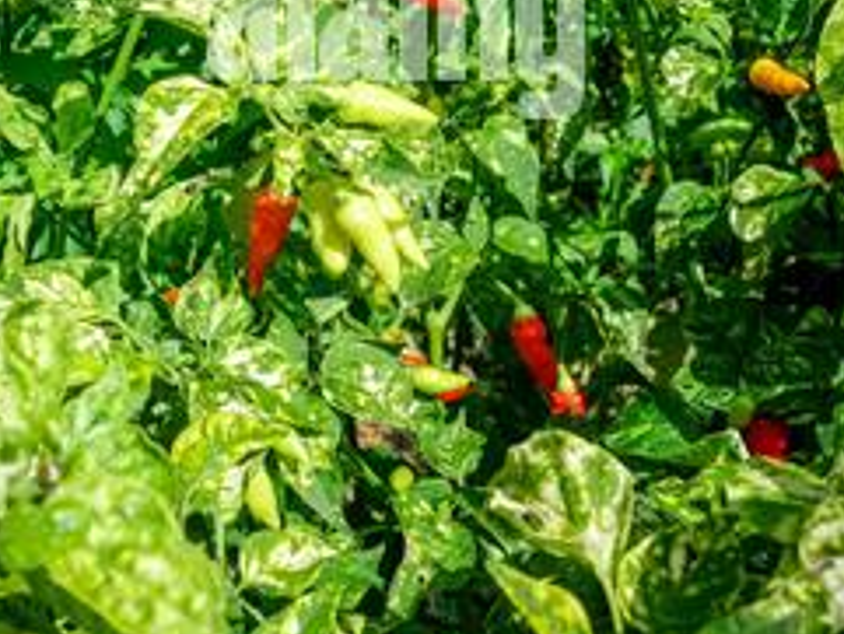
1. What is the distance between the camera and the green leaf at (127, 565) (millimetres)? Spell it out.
six hundred seven millimetres
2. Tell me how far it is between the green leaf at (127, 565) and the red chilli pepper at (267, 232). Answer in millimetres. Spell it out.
two hundred sixty millimetres
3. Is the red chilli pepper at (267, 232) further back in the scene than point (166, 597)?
yes
